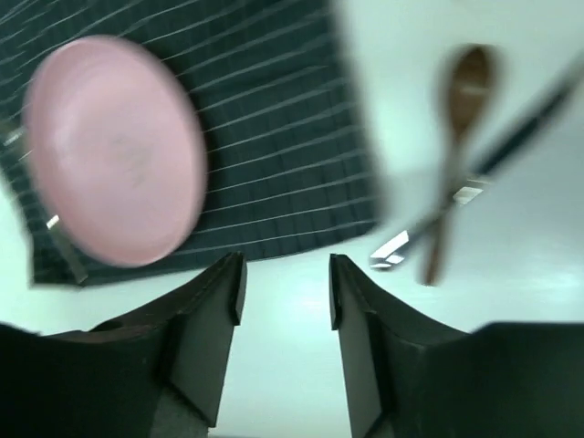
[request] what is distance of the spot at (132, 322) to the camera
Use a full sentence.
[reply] The spot at (132, 322) has a depth from the camera of 78 mm.
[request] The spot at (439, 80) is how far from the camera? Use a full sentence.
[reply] Along the camera's viewing axis, the spot at (439, 80) is 228 mm out.
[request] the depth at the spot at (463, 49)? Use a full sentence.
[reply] The spot at (463, 49) sits 219 mm from the camera.
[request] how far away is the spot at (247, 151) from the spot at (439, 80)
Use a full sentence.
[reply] As the crow flies, the spot at (439, 80) to the spot at (247, 151) is 146 mm.
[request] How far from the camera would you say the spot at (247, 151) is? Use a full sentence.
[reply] The spot at (247, 151) lies at roughly 282 mm from the camera.
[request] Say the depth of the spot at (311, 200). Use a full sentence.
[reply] From the look of it, the spot at (311, 200) is 269 mm from the camera.
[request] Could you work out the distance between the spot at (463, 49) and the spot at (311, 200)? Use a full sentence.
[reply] A straight line from the spot at (463, 49) to the spot at (311, 200) would be 139 mm long.
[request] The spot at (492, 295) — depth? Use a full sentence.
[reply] The distance between the lens and the spot at (492, 295) is 251 mm.
